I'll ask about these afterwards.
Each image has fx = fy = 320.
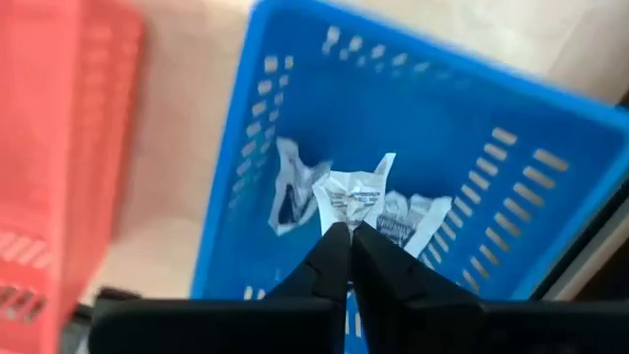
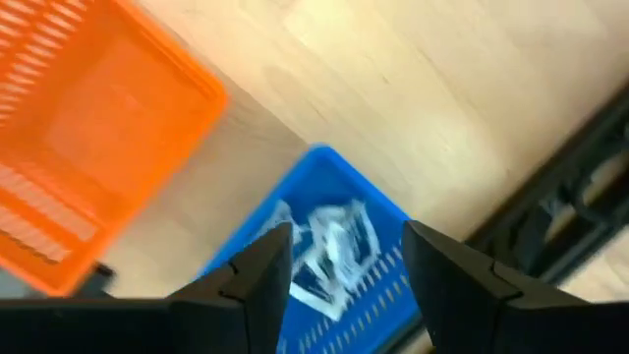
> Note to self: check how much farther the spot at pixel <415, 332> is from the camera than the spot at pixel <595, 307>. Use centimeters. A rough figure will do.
20 cm
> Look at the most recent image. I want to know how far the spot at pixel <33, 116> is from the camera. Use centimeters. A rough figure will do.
20 cm
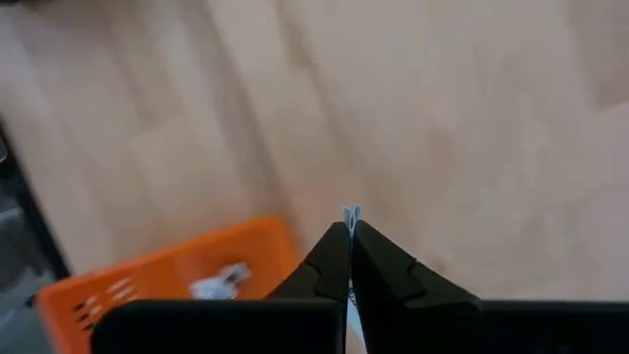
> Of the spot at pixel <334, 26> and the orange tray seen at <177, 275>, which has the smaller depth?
The spot at pixel <334, 26>
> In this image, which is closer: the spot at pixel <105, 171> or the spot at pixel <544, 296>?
The spot at pixel <544, 296>
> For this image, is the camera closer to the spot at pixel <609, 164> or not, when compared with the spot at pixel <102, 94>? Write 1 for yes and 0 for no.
1
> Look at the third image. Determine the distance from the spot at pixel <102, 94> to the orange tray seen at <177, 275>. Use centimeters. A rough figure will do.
14 cm
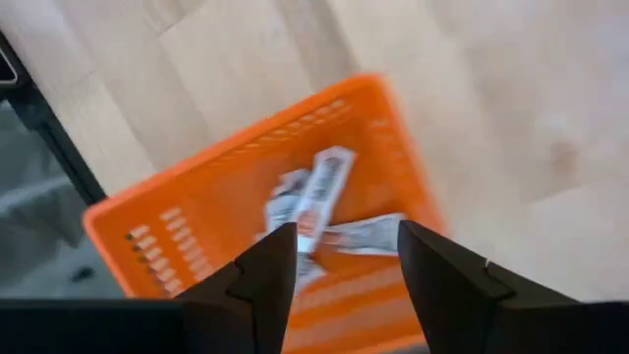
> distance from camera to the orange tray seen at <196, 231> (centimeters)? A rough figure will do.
20 cm
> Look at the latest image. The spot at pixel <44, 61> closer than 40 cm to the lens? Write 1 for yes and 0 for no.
1
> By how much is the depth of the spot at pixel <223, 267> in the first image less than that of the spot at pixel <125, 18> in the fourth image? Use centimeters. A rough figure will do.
5 cm
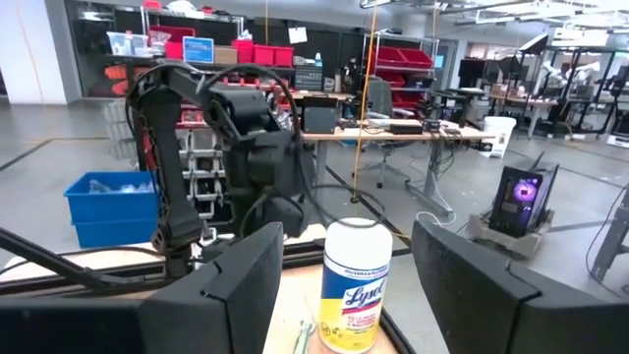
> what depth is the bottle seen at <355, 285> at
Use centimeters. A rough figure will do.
48 cm
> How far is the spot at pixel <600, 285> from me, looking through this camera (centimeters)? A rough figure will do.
211 cm
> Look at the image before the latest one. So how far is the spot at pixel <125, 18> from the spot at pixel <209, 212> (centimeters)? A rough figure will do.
12 cm
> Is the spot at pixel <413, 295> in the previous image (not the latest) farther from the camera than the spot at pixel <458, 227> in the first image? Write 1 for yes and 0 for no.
0
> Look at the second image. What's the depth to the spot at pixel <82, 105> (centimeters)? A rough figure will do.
20 cm
